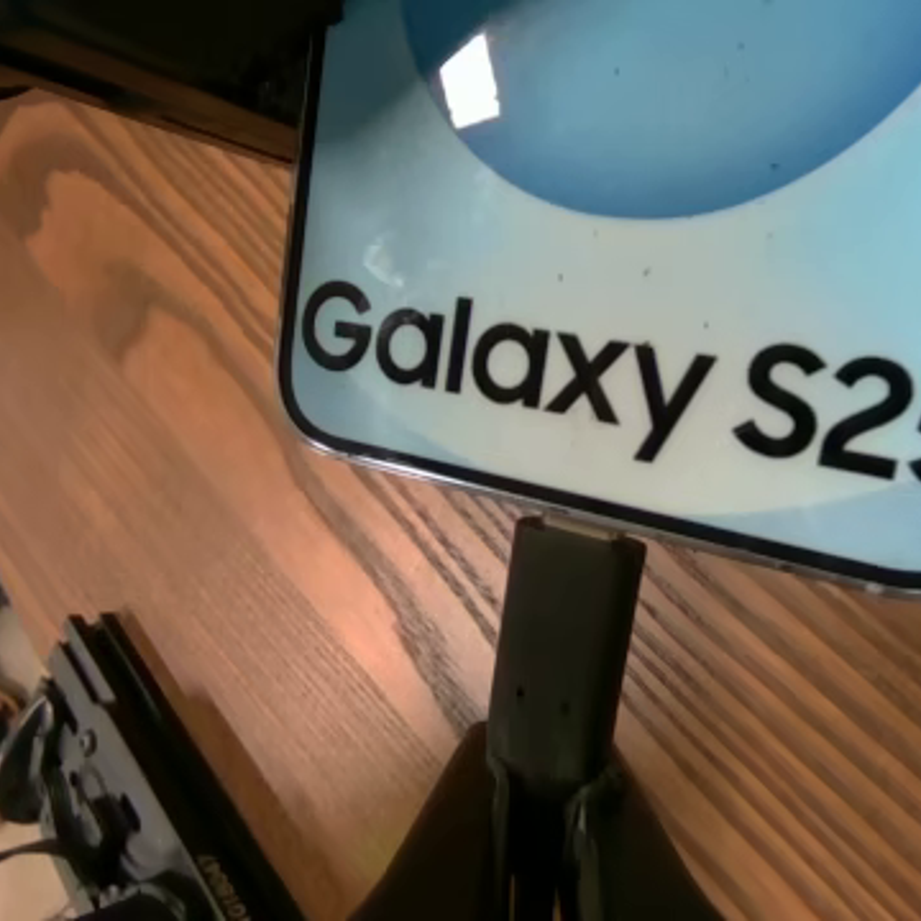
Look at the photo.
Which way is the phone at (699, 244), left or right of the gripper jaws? right
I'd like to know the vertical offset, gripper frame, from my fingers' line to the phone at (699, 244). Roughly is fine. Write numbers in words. up: six centimetres
